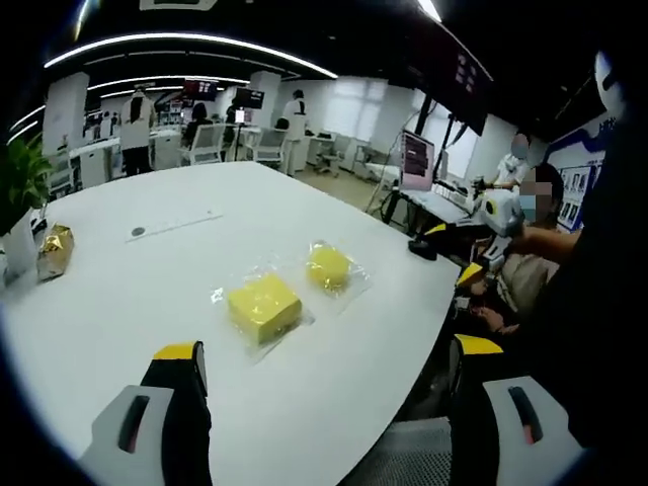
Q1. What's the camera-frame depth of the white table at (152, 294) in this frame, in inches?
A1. I'd estimate 10.2 in.

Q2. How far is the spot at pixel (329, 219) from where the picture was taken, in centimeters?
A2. 66.4 cm, roughly.

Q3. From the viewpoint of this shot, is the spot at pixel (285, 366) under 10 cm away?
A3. No.

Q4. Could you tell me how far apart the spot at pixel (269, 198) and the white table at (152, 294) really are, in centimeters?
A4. Straight line: 50.6 cm.

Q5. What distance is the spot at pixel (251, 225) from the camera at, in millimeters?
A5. Depth: 523 mm.

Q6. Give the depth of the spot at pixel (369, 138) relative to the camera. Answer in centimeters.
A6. Approximately 458.6 cm.

